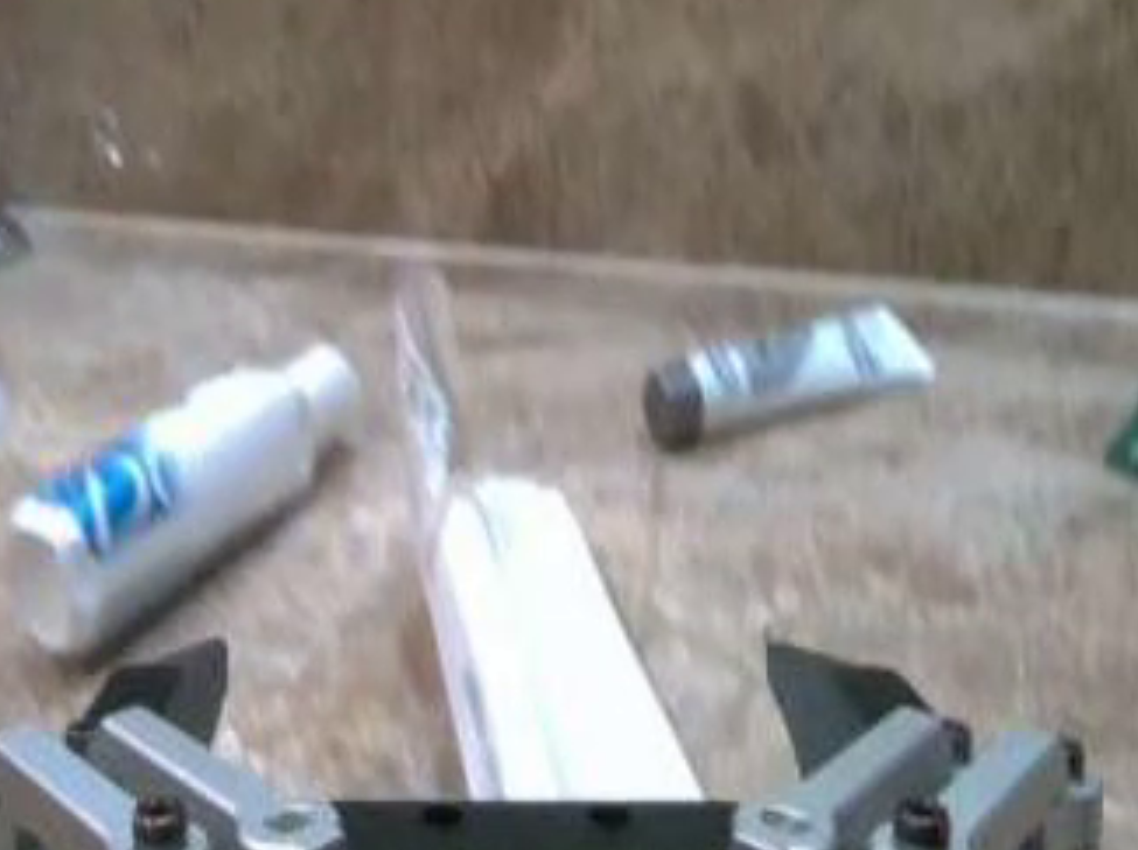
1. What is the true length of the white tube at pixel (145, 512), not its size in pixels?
13.8 cm
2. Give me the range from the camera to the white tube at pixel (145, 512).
34.9 cm
